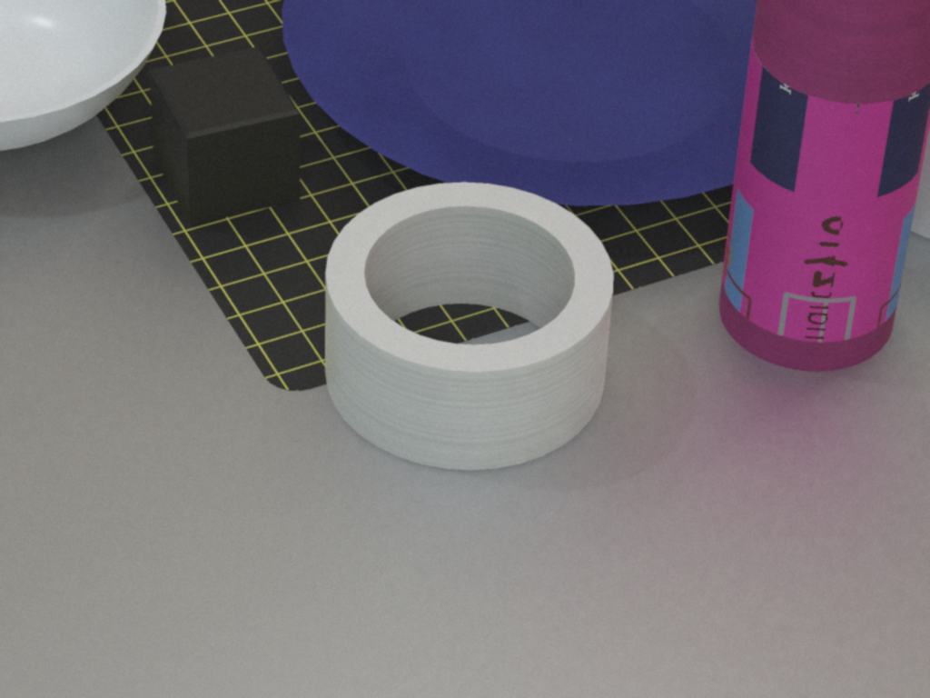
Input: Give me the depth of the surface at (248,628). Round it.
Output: 98 centimetres
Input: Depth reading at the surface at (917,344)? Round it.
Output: 110 centimetres
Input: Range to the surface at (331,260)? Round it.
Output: 105 centimetres
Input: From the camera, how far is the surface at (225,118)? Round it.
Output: 111 centimetres
